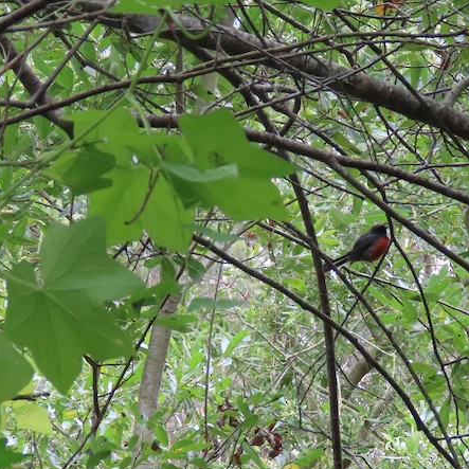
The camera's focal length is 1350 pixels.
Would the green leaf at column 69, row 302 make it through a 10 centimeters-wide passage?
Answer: yes
